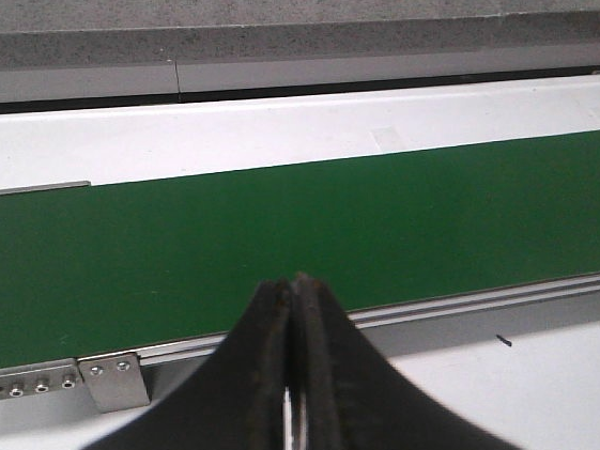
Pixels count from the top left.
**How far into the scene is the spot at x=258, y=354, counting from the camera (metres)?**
The spot at x=258, y=354 sits about 0.086 metres away.

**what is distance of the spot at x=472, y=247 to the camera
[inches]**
Estimated at 15.5 inches.

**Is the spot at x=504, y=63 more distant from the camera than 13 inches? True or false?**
True

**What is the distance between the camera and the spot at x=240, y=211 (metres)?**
Looks like 0.405 metres.

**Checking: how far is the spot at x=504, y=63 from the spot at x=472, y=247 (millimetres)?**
About 375 millimetres.

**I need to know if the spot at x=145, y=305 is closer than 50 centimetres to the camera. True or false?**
True

